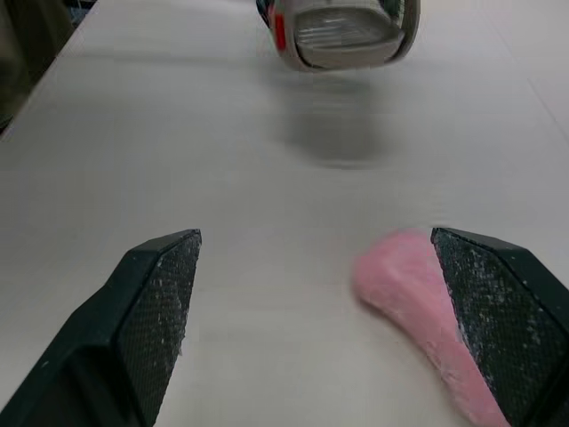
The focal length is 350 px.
Which is the far one, the point at (370, 283) or the point at (134, 254)?
1) the point at (134, 254) 2) the point at (370, 283)
-> 2) the point at (370, 283)
Quick one: depth of the point at (121, 277)?
1) 0.14 m 2) 0.07 m
-> 2) 0.07 m
Relative to the camera, is the point at (139, 348) nearer than the point at (462, 275)?
1) No 2) Yes
-> 2) Yes
For the log: distance between the point at (147, 265) and the soap at (414, 298)?
1) 0.11 m 2) 0.23 m
-> 1) 0.11 m
What's the distance between the point at (67, 67) and the point at (139, 348)?
1) 0.17 m 2) 0.29 m
-> 2) 0.29 m
